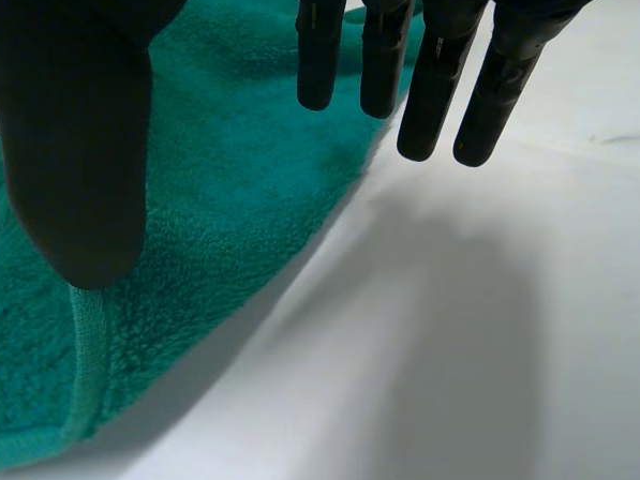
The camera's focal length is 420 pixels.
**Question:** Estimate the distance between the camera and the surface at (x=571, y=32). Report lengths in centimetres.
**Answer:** It's 39.7 centimeters away.

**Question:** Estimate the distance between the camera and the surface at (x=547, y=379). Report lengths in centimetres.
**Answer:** It's 13.9 centimeters away.

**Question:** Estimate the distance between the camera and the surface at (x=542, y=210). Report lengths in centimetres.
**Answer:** It's 19.8 centimeters away.

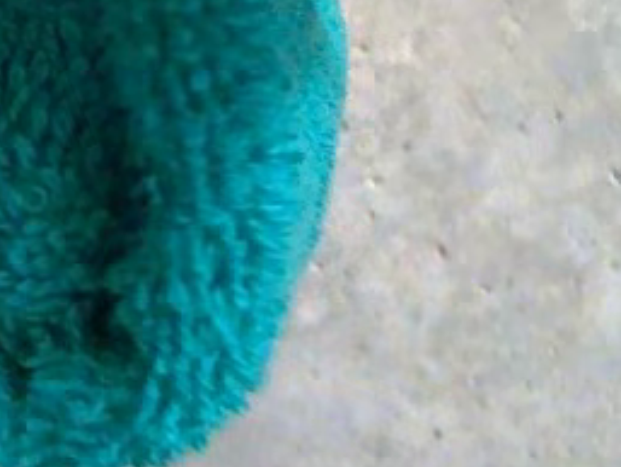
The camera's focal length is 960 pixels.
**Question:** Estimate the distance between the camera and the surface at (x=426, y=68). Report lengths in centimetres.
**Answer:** It's 52.8 centimeters away.

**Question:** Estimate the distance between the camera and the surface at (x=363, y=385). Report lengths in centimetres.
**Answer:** It's 58.8 centimeters away.

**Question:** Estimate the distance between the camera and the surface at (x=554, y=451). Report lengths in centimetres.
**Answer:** It's 59.2 centimeters away.

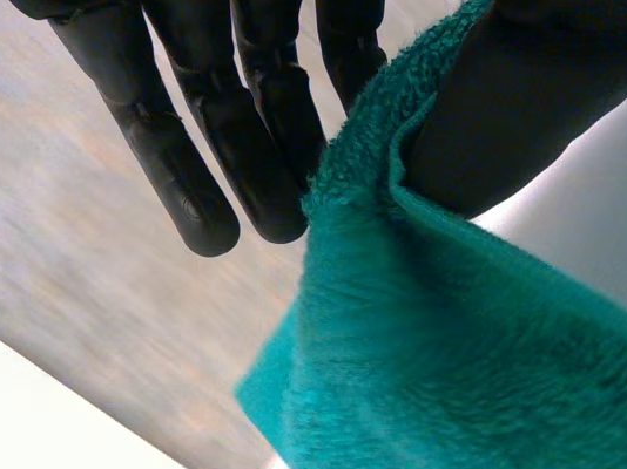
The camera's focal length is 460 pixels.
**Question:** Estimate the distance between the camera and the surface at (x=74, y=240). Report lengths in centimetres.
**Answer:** It's 60.0 centimeters away.

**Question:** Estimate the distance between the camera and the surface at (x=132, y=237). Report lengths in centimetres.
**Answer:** It's 61.0 centimeters away.

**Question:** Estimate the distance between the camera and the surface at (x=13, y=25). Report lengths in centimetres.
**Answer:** It's 57.6 centimeters away.

